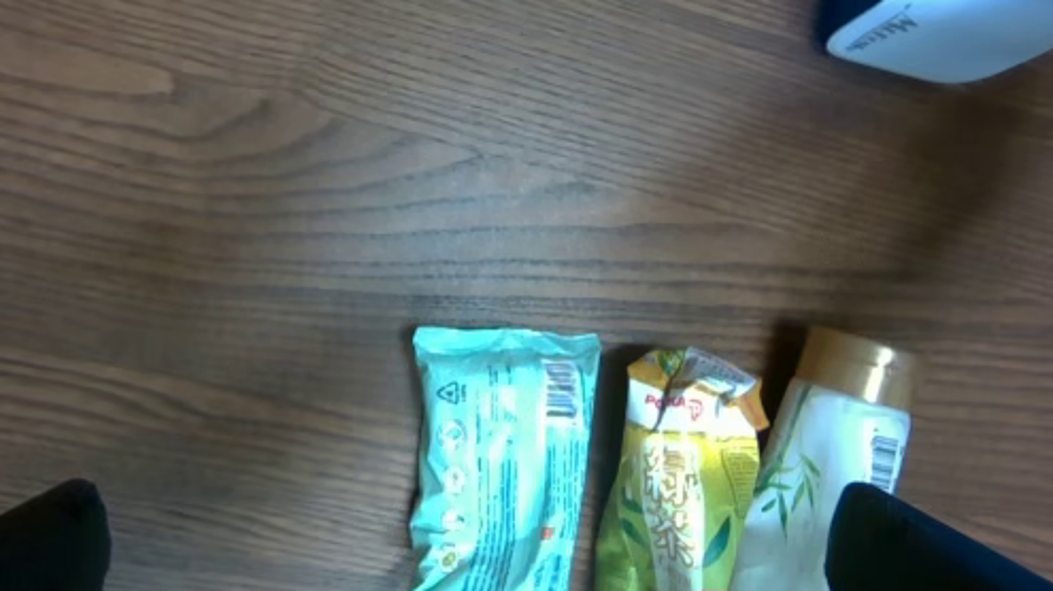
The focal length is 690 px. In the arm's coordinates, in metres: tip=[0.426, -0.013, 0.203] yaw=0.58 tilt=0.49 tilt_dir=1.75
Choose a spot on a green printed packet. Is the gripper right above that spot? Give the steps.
Green printed packet: pixel (679, 500)
Going straight down, the gripper lands at: (359, 348)
Gap right in the picture ≈ 0.125 m
Gap up in the picture ≈ -0.058 m
Picture right, in the arm's axes = (cos(yaw), sin(yaw)) = (cos(0.58), sin(0.58)) = (0.836, 0.548)
Picture up, in the arm's axes = (-sin(yaw), cos(yaw)) = (-0.548, 0.836)
Move = gap right · picture right + gap up · picture up = 0.125 · (0.836, 0.548) + (-0.058) · (-0.548, 0.836) = (0.136, 0.020) m
Goal = tip + move = (0.426, -0.013) + (0.136, 0.020) = (0.562, 0.007) m
Distance to move = √(0.136² + 0.020²) = 0.137 m
Lined up (within 0.02 m)? 0.137 ≥ 0.02, so no
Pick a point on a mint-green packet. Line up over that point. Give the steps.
Mint-green packet: pixel (509, 379)
Going straight down, the gripper lands at: (359, 348)
Gap right in the picture ≈ 0.061 m
Gap up in the picture ≈ -0.011 m
Picture right, in the arm's axes = (cos(yaw), sin(yaw)) = (cos(0.58), sin(0.58)) = (0.836, 0.548)
Picture up, in the arm's axes = (-sin(yaw), cos(yaw)) = (-0.548, 0.836)
Move = gap right · picture right + gap up · picture up = 0.061 · (0.836, 0.548) + (-0.011) · (-0.548, 0.836) = (0.057, 0.024) m
Goal = tip + move = (0.426, -0.013) + (0.057, 0.024) = (0.483, 0.011) m
Distance to move = √(0.057² + 0.024²) = 0.062 m
Lined up before the move (within 0.02 m)? 0.062 ≥ 0.02, so no
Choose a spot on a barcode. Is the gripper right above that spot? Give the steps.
Barcode: pixel (562, 373)
Going straight down, the gripper lands at: (359, 348)
Gap right in the picture ≈ 0.085 m
Gap up in the picture ≈ -0.009 m
Picture right, in the arm's axes = (cos(yaw), sin(yaw)) = (cos(0.58), sin(0.58)) = (0.836, 0.548)
Picture up, in the arm's axes = (-sin(yaw), cos(yaw)) = (-0.548, 0.836)
Move = gap right · picture right + gap up · picture up = 0.085 · (0.836, 0.548) + (-0.009) · (-0.548, 0.836) = (0.076, 0.039) m
Goal = tip + move = (0.426, -0.013) + (0.076, 0.039) = (0.502, 0.026) m
Distance to move = √(0.076² + 0.039²) = 0.085 m
Lined up (within 0.02 m)? 0.085 ≥ 0.02, so no
